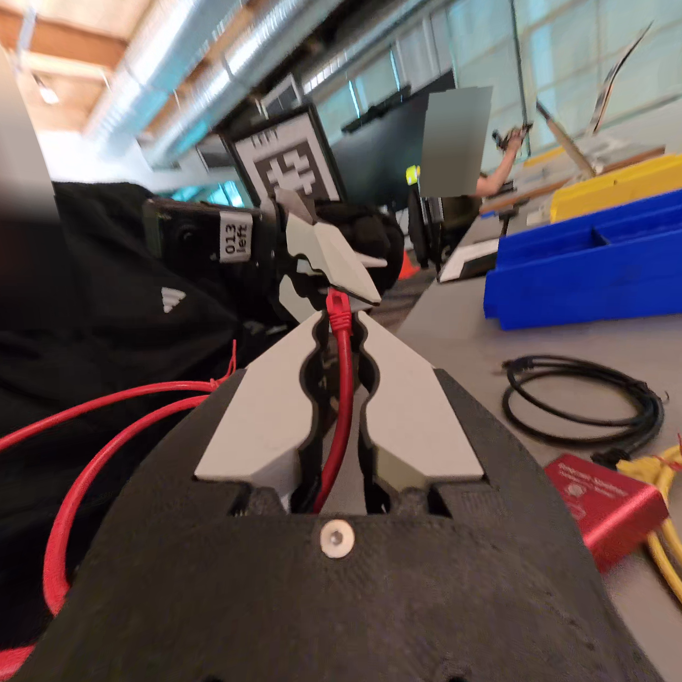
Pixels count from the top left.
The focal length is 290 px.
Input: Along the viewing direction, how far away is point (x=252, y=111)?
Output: 4693 millimeters
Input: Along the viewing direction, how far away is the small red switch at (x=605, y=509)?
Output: 168 millimeters
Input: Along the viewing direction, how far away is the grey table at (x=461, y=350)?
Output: 441 millimeters
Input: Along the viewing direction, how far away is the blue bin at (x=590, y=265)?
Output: 346 millimeters
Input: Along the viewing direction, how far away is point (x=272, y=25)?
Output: 2752 millimeters
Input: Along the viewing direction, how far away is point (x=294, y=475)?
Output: 70 millimeters
